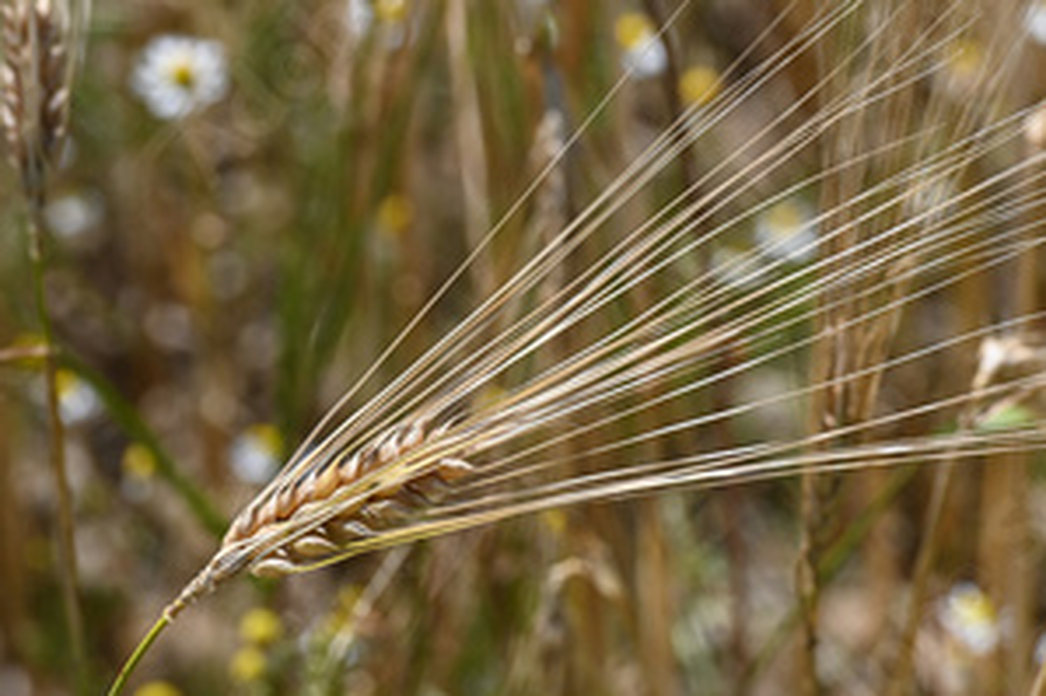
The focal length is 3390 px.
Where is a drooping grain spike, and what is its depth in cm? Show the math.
Location: (337, 505)
Edges: (173, 606), (449, 449)
Size in pixels = sqrt((449 - 173)^2 + (606 - 449)^2) = 318 px
Actual size: about 6.0 cm
Distance = focal length * actual size / size in pixels = 3390 * 6.0 / 318 = 64.0 cm
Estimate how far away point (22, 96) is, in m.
0.771
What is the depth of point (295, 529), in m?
0.638
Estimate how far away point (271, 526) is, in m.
0.640
